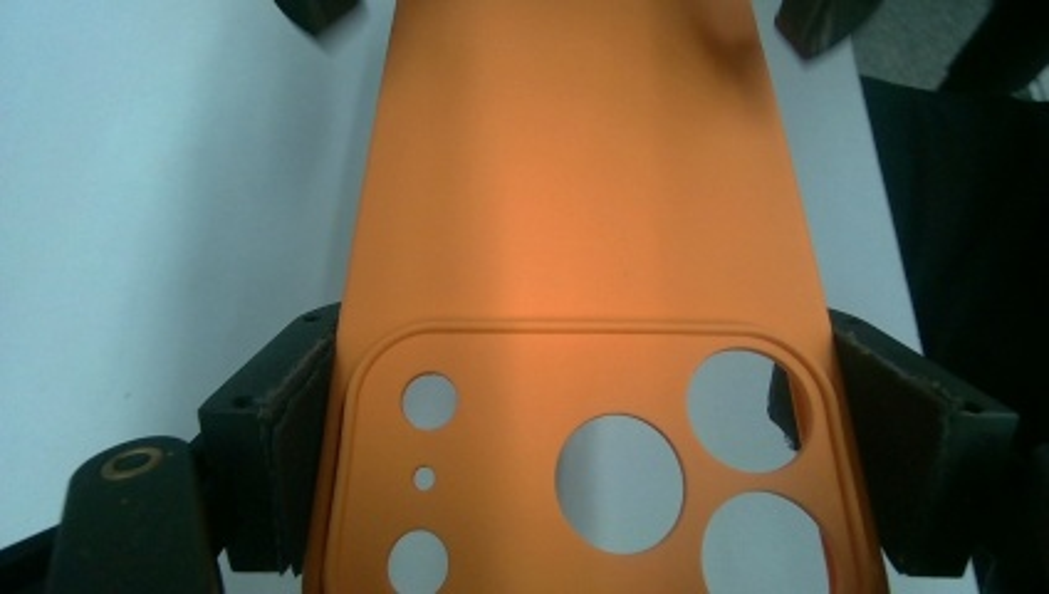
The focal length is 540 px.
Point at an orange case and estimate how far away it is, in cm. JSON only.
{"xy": [585, 253], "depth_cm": 7.8}
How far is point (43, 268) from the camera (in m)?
0.181
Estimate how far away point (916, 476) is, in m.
0.060
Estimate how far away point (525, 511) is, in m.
0.064
